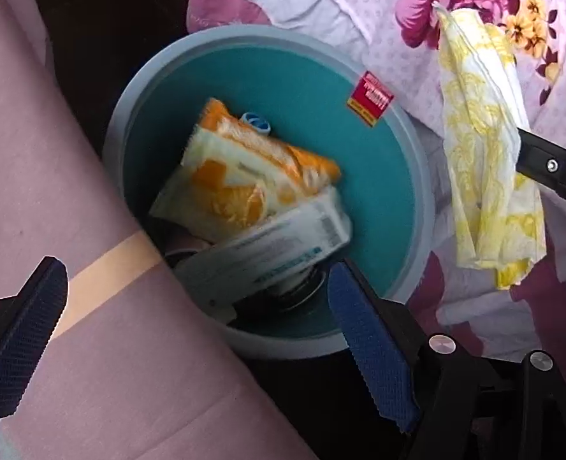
I want to know how far pixel (72, 155) is from the camera.
Answer: About 14.5 cm from the camera.
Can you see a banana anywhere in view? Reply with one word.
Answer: No
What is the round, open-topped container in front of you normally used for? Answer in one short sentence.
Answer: It is normally used for collecting rubbish.
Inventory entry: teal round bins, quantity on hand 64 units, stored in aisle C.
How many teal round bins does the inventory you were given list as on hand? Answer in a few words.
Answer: 64 units
Is pixel (187, 415) or the white carton at (283, 243) the nearer one?
Answer: I'd say pixel (187, 415).
Could you estimate how far the trash bin at (413, 144) is from the camera?
Answer: 29.2 cm from the camera.
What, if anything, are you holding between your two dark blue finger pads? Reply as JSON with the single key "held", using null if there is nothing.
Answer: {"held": null}
